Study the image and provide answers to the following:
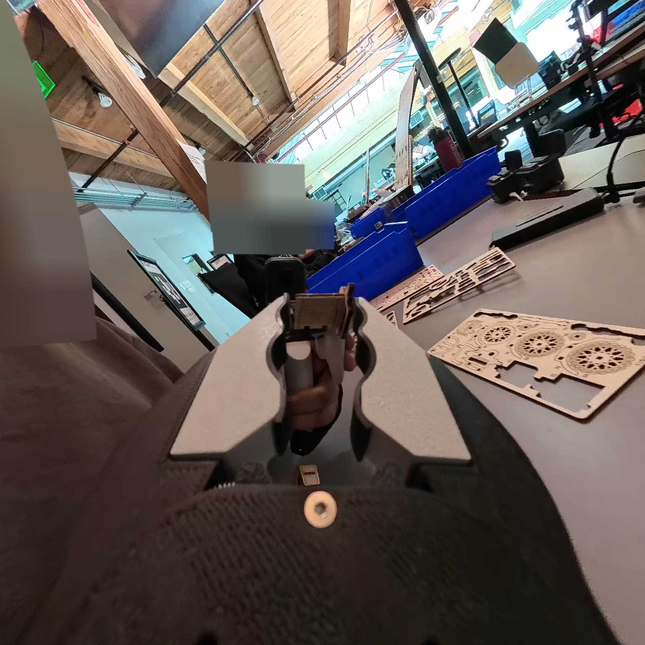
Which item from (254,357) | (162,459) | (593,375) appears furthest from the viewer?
(593,375)

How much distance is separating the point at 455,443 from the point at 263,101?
21.266 feet

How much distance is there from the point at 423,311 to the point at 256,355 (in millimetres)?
372

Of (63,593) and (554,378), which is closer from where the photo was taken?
(63,593)

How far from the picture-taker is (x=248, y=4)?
309.2 cm

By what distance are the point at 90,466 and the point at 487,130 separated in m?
3.432

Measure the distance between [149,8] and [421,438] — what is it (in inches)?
110.16

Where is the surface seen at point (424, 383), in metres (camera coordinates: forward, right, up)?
(0.082, 0.031, -0.018)

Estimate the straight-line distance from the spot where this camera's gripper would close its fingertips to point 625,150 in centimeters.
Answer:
67.0

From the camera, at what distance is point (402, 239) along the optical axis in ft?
1.904

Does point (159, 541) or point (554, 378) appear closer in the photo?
point (159, 541)

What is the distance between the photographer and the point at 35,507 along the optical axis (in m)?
0.170

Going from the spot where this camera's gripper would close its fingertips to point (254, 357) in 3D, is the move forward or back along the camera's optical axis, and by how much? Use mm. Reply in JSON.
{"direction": "back", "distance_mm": 62}

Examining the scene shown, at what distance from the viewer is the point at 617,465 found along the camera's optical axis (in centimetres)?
14.8

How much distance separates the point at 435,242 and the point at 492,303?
411 millimetres

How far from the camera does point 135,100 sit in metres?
1.673

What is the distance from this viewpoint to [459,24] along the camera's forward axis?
4.522 m

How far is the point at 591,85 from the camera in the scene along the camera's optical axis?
1508 millimetres

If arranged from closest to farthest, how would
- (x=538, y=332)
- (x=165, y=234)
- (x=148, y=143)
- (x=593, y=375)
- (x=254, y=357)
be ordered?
(x=254, y=357), (x=593, y=375), (x=538, y=332), (x=148, y=143), (x=165, y=234)

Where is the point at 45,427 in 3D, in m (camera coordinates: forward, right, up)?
(0.202, -0.207, -0.078)

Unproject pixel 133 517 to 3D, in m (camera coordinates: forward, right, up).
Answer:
(0.052, -0.036, -0.037)

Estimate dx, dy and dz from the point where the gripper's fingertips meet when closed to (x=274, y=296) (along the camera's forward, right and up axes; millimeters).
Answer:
(153, -54, 15)

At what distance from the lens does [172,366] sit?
1.285 ft

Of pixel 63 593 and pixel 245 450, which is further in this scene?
pixel 245 450

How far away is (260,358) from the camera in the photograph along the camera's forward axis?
91 mm

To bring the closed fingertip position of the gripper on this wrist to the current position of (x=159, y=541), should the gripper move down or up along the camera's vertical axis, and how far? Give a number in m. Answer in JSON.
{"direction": "down", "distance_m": 0.051}
